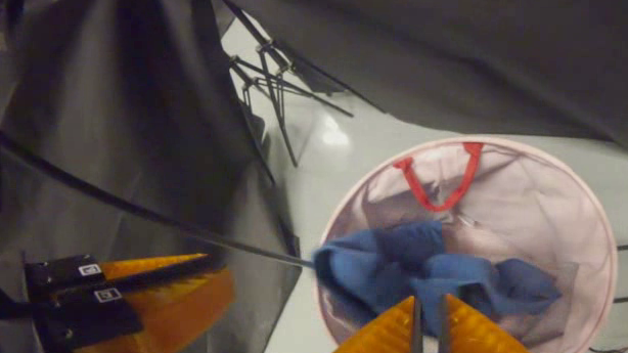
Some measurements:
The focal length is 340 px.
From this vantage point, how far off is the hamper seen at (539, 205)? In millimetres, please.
Approx. 360 mm.

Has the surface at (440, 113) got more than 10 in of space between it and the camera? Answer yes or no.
Yes.

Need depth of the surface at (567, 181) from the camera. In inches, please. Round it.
Approx. 11 in.

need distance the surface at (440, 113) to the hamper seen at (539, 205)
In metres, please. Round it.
Approx. 0.52 m.

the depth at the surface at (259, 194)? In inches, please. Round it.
Approx. 38 in.

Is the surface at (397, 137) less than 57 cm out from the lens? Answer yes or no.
No.

